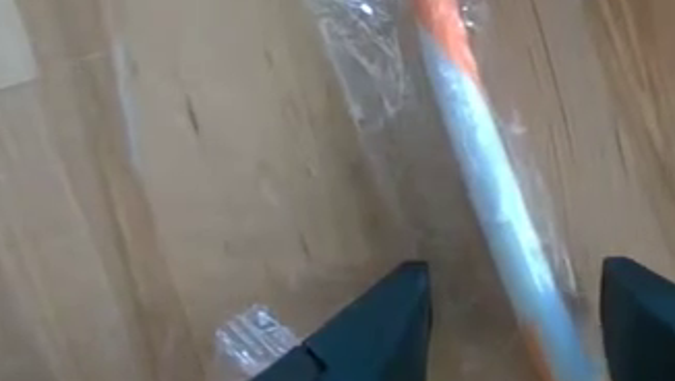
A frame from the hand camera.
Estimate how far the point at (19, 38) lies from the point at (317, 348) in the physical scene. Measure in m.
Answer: 0.072 metres.
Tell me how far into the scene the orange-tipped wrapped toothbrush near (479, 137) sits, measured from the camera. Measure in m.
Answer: 0.107 metres.
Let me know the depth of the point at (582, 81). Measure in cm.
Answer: 10.7 centimetres.
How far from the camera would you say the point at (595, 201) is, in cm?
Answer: 10.6 centimetres.
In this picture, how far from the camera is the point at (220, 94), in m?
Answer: 0.110 metres.
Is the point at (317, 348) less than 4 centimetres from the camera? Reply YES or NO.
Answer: NO.
